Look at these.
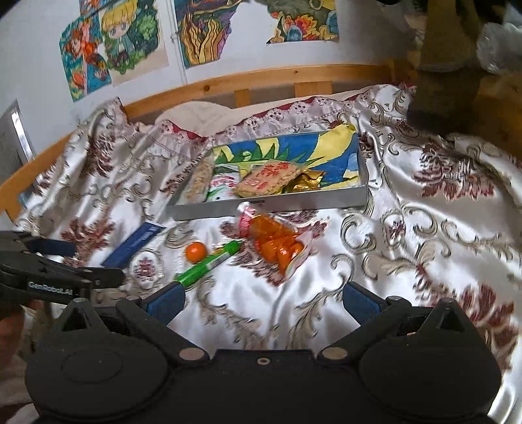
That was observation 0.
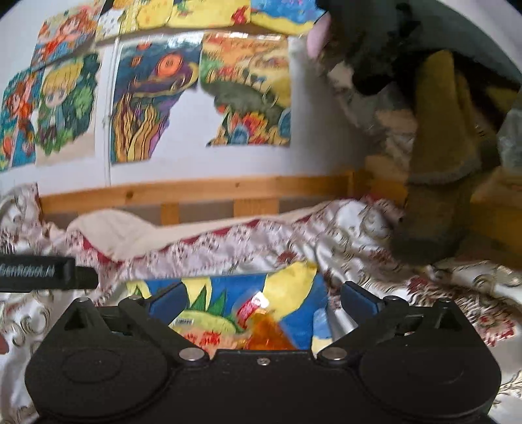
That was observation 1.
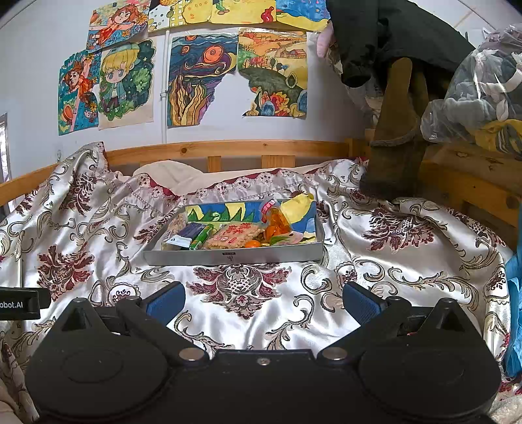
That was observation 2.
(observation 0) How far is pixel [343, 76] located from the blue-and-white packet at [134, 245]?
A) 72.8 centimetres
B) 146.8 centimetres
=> A
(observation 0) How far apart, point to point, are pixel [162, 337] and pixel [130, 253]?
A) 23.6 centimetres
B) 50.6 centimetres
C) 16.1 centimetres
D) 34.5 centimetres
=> D
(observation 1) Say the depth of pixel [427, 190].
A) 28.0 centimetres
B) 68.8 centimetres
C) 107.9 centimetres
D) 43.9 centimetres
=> A
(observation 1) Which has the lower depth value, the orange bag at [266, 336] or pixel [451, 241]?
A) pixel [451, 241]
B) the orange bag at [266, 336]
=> B
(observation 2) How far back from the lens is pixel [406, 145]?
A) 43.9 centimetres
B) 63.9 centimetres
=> A
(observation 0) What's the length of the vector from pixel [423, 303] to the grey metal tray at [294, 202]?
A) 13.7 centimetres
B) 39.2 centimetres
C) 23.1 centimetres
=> C
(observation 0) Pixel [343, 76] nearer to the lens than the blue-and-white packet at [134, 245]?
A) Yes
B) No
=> B
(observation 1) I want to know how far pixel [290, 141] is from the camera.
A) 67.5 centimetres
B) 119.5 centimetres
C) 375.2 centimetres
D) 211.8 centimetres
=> A
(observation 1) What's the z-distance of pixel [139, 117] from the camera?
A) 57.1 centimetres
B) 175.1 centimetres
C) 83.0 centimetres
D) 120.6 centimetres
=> A
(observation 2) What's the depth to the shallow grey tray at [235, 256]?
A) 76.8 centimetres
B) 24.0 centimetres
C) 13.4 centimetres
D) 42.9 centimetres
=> D
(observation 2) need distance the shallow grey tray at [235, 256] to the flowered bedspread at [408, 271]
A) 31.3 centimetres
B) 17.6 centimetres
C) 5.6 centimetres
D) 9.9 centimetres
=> A
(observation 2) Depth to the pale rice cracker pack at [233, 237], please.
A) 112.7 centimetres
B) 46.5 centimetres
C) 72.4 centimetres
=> B
